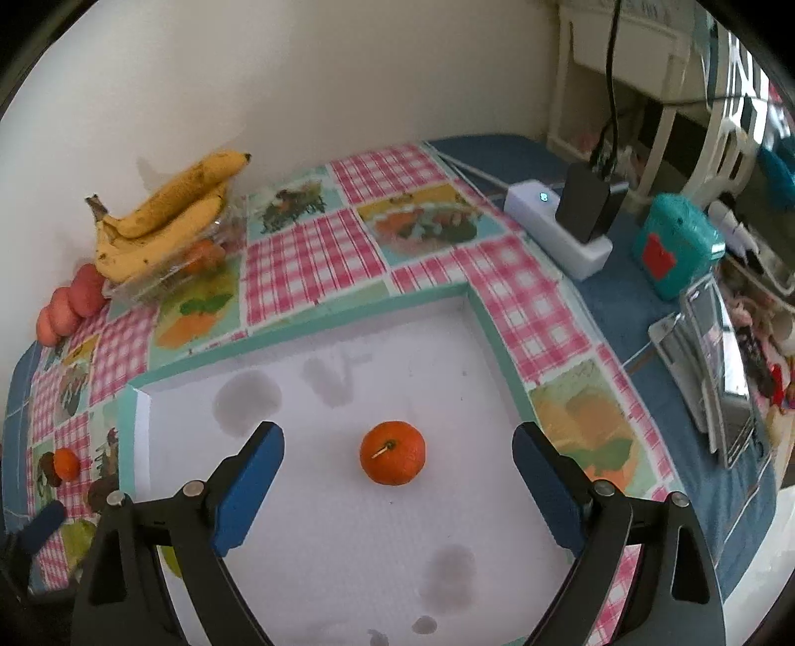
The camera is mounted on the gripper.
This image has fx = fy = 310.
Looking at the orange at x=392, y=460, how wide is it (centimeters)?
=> Approx. 3.5 cm.
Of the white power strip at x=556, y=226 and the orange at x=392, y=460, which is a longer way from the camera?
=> The white power strip.
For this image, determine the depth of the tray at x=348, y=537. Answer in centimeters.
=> Approx. 15.2 cm.
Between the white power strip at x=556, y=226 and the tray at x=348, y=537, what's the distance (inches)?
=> Approx. 11.3 in.
